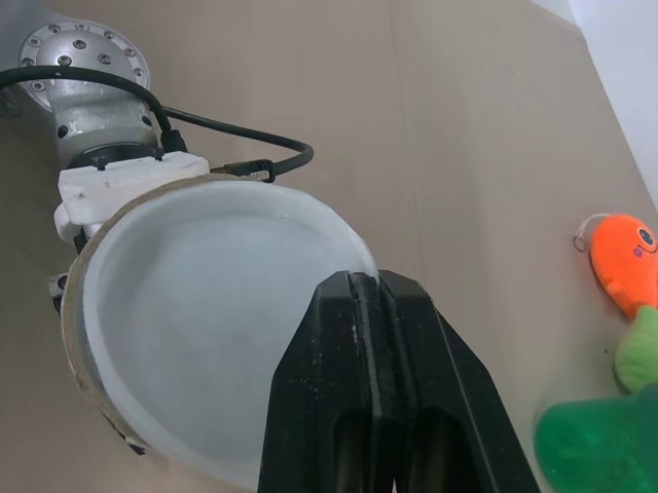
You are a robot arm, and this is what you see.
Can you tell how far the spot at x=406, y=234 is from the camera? approximately 12.7 inches
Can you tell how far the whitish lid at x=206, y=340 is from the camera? approximately 3.9 inches
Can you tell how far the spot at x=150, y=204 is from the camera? approximately 3.8 inches
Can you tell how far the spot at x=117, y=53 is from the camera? approximately 7.9 inches
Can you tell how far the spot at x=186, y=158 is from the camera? approximately 6.6 inches
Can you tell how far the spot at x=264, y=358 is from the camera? approximately 4.0 inches
